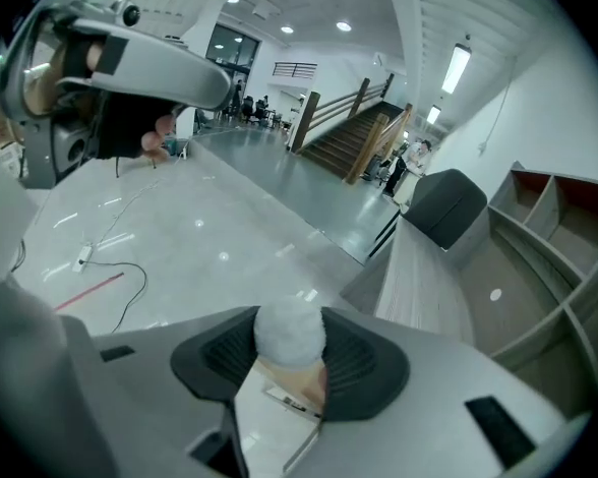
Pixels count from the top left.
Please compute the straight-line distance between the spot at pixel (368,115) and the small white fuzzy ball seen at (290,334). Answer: Measured point to point, the spot at pixel (368,115) and the small white fuzzy ball seen at (290,334) are 5.260 meters apart.
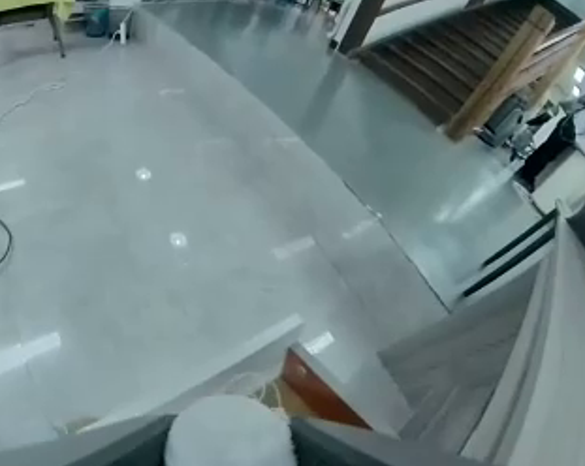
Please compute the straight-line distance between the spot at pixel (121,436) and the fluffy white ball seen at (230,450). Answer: Measured point to point, the spot at pixel (121,436) and the fluffy white ball seen at (230,450) are 0.035 meters apart.
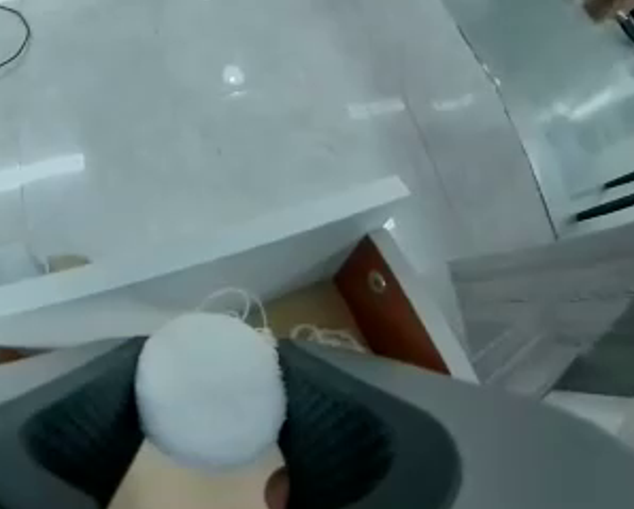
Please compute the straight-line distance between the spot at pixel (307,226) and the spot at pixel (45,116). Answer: Measured point to point, the spot at pixel (307,226) and the spot at pixel (45,116) are 0.811 meters apart.
